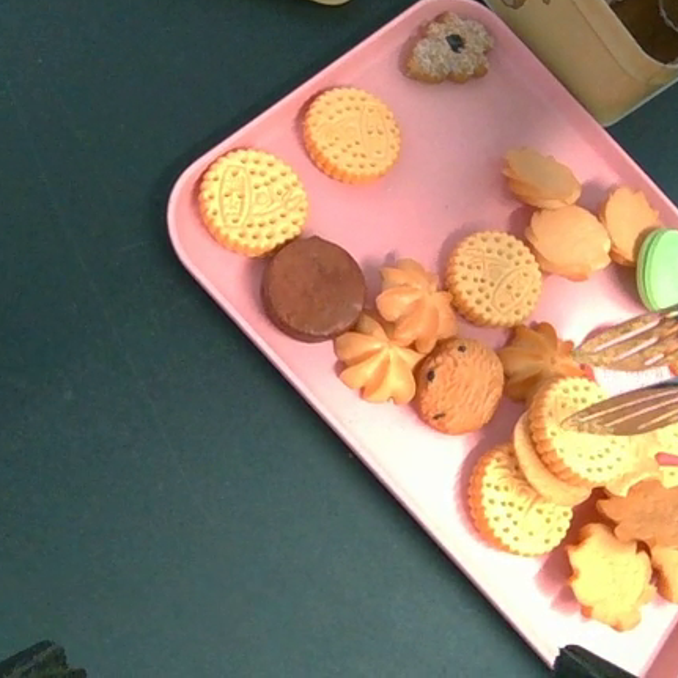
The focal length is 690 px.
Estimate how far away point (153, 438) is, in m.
0.273
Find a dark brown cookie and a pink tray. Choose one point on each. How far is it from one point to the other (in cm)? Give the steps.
Dark brown cookie: at (312, 288), depth: about 28.6 cm
Pink tray: at (441, 198), depth: about 33.5 cm
Gap in the image plane: about 7.8 cm
Depth gap = 33.5 - 28.6 = 4.9 cm
Distance = sqrt(gap in the image plane^2 + depth gap^2) = sqrt(7.8^2 + 4.9^2) = 9.2 cm
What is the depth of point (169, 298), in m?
0.289
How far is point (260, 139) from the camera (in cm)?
31.6
